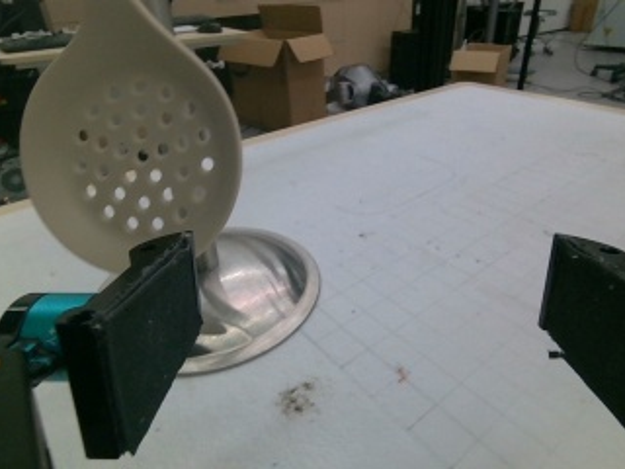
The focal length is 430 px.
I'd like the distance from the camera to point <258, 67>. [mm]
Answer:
Somewhere near 2400 mm.
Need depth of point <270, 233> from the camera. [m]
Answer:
The depth is 0.342 m.
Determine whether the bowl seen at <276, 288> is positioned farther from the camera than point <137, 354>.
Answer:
yes
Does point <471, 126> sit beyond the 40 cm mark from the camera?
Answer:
yes
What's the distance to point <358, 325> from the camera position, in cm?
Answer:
25.2 cm from the camera.
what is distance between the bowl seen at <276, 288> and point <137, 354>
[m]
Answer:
approx 0.210 m
